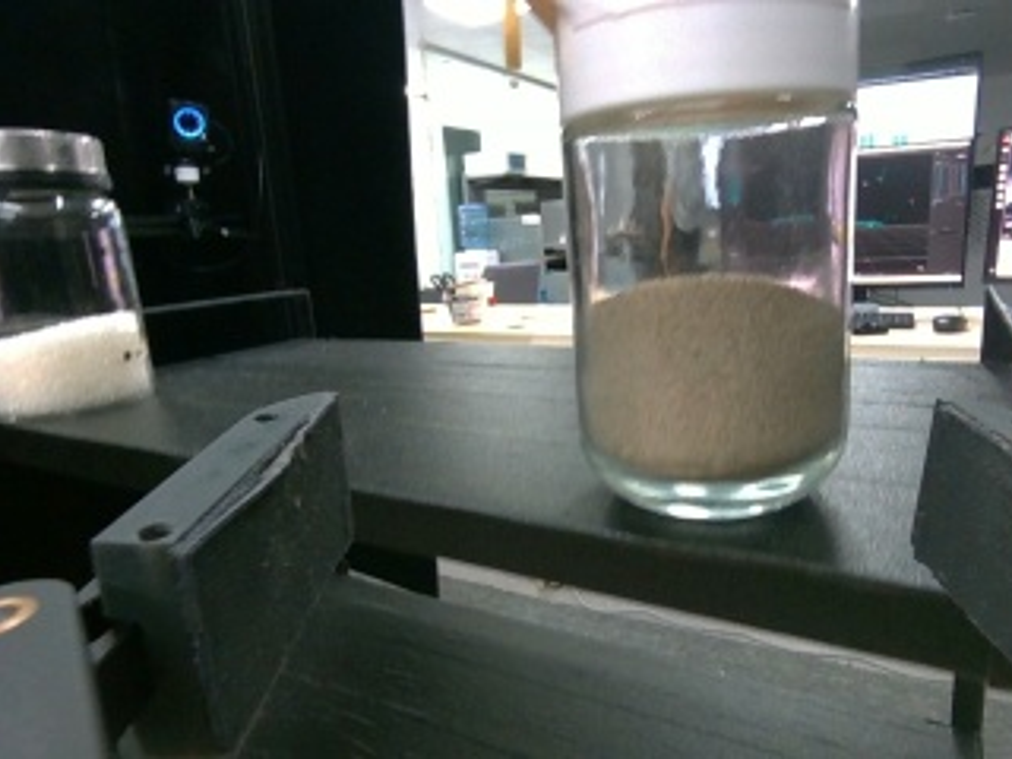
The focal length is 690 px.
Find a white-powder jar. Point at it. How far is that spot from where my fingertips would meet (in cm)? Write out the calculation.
Where the fingertips would meet: pixel (619, 419), depth ≈ 11.2 cm
White-powder jar: pixel (45, 276), depth ≈ 23.3 cm
Forward = object depth - fingertip depth = 23.3 - 11.2 = 12.1 cm
Right of the fingertips ≈ -18.6 cm
Down from the fingertips ≈ -4.2 cm
Straight-line distance = √(forward² + right² + down²) = √(12.1² + (-18.6)² + (-4.2)²) = 22.6 cm
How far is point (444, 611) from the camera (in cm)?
37.8
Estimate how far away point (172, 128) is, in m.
1.241
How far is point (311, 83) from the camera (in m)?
1.360
